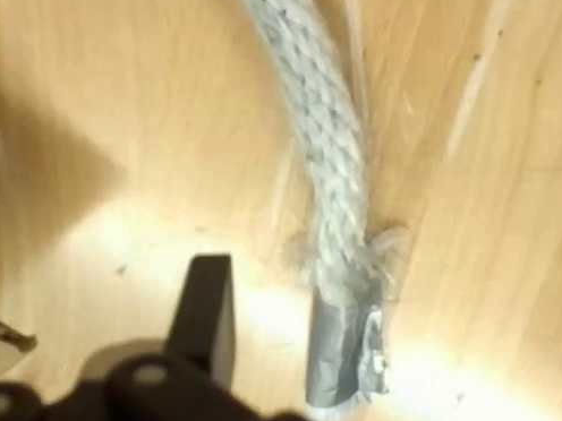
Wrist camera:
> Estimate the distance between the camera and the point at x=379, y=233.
27.1 cm
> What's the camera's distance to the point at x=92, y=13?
24.5 cm
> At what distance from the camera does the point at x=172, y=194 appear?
26.7 cm
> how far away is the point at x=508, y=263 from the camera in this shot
27.3 cm
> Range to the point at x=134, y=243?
27.4 cm
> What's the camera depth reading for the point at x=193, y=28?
24.6 cm
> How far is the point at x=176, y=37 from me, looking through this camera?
24.7 cm
